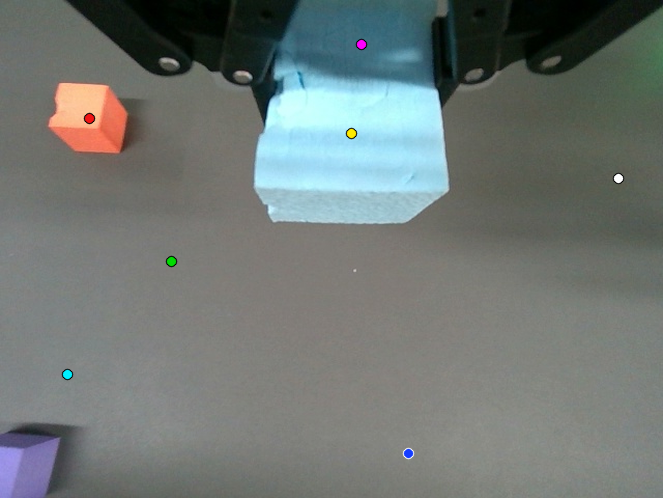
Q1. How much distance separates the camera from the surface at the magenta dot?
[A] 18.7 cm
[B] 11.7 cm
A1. [B] 11.7 cm

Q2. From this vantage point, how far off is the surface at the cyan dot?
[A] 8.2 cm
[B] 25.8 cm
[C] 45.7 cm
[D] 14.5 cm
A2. [C] 45.7 cm

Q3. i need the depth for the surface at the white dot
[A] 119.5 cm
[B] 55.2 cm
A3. [B] 55.2 cm

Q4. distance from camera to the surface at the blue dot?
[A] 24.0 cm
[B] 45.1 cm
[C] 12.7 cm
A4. [B] 45.1 cm

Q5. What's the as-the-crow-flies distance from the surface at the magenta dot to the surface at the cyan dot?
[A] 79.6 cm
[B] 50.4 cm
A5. [B] 50.4 cm

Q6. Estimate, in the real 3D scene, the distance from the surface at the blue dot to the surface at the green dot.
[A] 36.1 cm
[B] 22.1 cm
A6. [A] 36.1 cm

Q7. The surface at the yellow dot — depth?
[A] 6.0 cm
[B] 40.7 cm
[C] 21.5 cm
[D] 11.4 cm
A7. [D] 11.4 cm

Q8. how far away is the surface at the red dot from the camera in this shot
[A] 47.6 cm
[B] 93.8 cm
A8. [A] 47.6 cm

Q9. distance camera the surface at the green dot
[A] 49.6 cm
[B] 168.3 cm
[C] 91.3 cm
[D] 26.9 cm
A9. [A] 49.6 cm

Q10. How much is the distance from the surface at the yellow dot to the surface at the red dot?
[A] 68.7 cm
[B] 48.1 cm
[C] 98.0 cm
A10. [B] 48.1 cm

